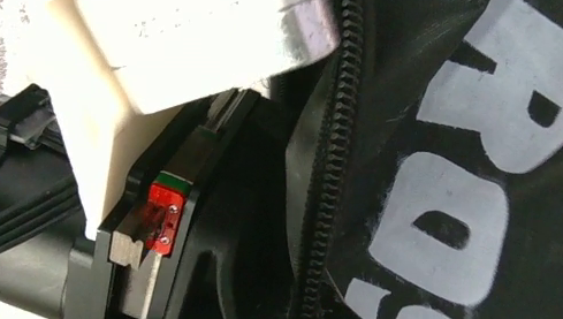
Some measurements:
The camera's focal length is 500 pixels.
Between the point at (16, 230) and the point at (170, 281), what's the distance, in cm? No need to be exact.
4 cm

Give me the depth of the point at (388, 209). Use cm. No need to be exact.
23 cm

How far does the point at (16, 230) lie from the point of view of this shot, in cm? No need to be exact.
13 cm

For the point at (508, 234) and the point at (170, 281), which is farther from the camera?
the point at (508, 234)

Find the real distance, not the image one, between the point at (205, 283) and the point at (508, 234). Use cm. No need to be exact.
16 cm

